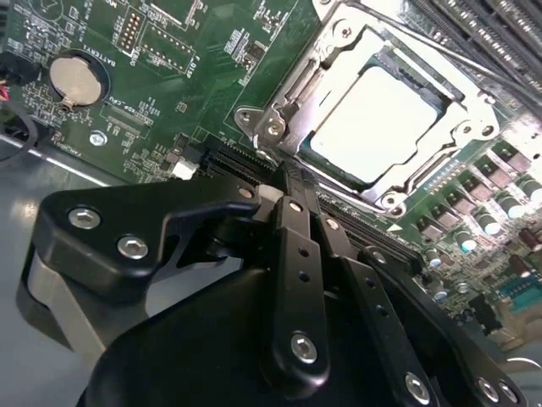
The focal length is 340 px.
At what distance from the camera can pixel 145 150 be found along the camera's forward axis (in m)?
0.159

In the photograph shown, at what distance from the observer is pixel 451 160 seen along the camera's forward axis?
160 mm

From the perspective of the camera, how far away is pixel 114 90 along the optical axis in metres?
0.142

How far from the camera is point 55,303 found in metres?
0.070

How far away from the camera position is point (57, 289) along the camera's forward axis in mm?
68

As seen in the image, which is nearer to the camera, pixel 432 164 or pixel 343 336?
pixel 343 336

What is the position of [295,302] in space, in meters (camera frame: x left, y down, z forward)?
(-0.006, 0.022, 0.073)

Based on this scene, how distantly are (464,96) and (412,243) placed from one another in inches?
3.42

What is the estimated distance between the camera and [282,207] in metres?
0.114

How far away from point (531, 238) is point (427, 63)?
12.0 cm

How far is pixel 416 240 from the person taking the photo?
191 mm

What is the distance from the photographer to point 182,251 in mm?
97

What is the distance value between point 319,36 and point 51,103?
0.387 ft

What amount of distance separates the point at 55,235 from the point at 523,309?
25.3cm

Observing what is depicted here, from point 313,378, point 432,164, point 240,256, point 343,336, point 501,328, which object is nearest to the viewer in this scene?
point 313,378

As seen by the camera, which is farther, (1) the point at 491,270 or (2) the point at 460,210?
(1) the point at 491,270

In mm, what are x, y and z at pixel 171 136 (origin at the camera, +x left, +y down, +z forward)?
(45, -30, 155)

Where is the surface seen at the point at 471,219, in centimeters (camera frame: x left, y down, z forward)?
(-11.0, 0.9, 18.1)

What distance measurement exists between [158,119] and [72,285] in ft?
0.325

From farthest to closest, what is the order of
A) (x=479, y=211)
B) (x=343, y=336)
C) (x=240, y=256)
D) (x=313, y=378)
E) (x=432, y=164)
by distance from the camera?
1. (x=479, y=211)
2. (x=432, y=164)
3. (x=240, y=256)
4. (x=343, y=336)
5. (x=313, y=378)

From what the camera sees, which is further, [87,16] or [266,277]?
[87,16]

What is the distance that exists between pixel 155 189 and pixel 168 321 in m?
0.039

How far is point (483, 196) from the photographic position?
0.164m
